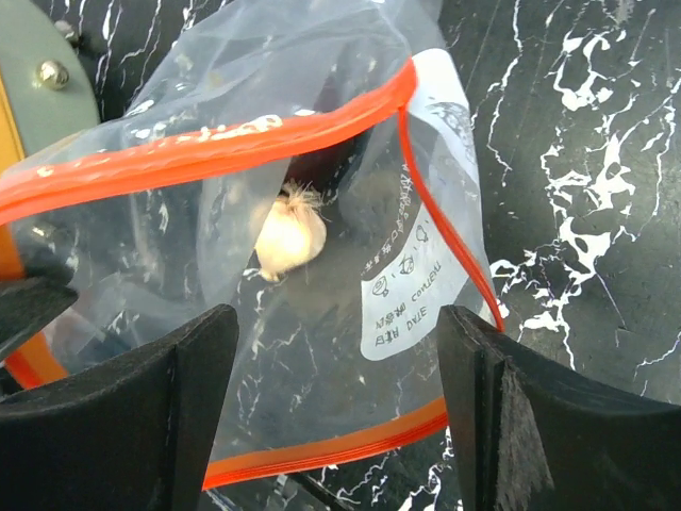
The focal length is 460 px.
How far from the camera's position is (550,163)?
257 mm

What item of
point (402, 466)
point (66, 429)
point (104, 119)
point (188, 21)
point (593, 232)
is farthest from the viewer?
point (104, 119)

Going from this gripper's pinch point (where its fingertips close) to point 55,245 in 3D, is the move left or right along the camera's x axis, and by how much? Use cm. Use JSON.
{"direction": "left", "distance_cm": 7.2}

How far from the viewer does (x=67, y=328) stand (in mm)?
139

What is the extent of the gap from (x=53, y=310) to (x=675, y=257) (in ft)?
0.886

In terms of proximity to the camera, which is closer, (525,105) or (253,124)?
(253,124)

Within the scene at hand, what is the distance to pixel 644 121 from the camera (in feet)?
0.764

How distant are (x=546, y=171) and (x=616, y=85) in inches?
2.19

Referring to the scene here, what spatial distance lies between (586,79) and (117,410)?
269 millimetres

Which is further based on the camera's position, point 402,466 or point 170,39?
point 170,39

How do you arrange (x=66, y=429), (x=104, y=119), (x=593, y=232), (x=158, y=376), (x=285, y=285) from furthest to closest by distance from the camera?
(x=104, y=119) > (x=285, y=285) > (x=593, y=232) > (x=158, y=376) > (x=66, y=429)

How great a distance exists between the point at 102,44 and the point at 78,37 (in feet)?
0.124

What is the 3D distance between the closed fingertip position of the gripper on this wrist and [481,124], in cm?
18.2

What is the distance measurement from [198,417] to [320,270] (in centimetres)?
22.5

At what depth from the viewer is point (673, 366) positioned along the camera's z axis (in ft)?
0.762

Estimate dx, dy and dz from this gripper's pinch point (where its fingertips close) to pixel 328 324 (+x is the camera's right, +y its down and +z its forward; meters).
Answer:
(-0.007, 0.031, 0.188)

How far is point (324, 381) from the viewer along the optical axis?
343 millimetres

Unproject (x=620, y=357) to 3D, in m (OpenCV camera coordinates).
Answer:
(0.154, 0.056, 0.244)

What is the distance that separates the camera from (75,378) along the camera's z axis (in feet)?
0.290

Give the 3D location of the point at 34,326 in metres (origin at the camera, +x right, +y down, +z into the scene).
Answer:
(-0.079, 0.018, 0.121)

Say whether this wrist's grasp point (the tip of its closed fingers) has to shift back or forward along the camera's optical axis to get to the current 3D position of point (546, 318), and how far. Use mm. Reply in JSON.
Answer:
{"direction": "forward", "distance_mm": 113}

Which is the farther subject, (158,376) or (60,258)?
(60,258)

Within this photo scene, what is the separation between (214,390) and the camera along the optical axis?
0.125 m

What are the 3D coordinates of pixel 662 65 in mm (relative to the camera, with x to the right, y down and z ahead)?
(165, -97, 227)

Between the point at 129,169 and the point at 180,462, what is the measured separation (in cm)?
6.3

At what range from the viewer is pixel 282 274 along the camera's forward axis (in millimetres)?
342

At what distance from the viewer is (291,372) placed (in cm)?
35.9
